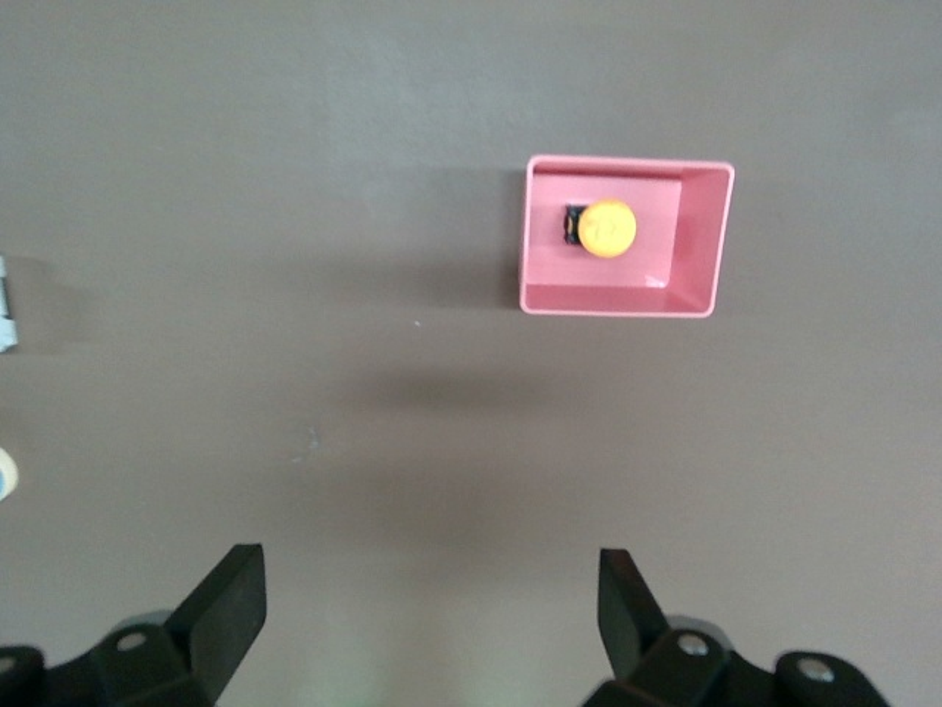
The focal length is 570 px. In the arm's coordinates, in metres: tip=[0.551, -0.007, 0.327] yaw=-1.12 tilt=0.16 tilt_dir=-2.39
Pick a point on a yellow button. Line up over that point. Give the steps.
Yellow button: at (604, 230)
Going straight down, the gripper lands at: (439, 323)
Gap right in the picture ≈ 0.113 m
Gap up in the picture ≈ 0.080 m
Picture right, in the arm's axes = (cos(yaw), sin(yaw)) = (cos(-1.12), sin(-1.12)) = (0.436, -0.900)
Picture up, in the arm's axes = (-sin(yaw), cos(yaw)) = (0.900, 0.436)
Move = gap right × picture right + gap up × picture up = 0.113 × (0.436, -0.900) + 0.080 × (0.900, 0.436) = (0.121, -0.067) m
Target = tip + move = (0.551, -0.007) + (0.121, -0.067) = (0.672, -0.074) m
Distance to move = √(0.121² + (-0.067)²) = 0.138 m
Lined up before moving (within 0.02 m)? 0.138 ≥ 0.02, so no
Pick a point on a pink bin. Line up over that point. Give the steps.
Pink bin: at (704, 236)
Going straight down, the gripper lands at: (439, 323)
Gap right in the picture ≈ 0.203 m
Gap up in the picture ≈ 0.073 m
Picture right, in the arm's axes = (cos(yaw), sin(yaw)) = (cos(-1.12), sin(-1.12)) = (0.436, -0.900)
Picture up, in the arm's axes = (-sin(yaw), cos(yaw)) = (0.900, 0.436)
Move = gap right × picture right + gap up × picture up = 0.203 × (0.436, -0.900) + 0.073 × (0.900, 0.436) = (0.154, -0.151) m
Target = tip + move = (0.551, -0.007) + (0.154, -0.151) = (0.705, -0.158) m
Distance to move = √(0.154² + (-0.151)²) = 0.216 m
Lined up before moving (within 0.02 m)? 0.216 ≥ 0.02, so no
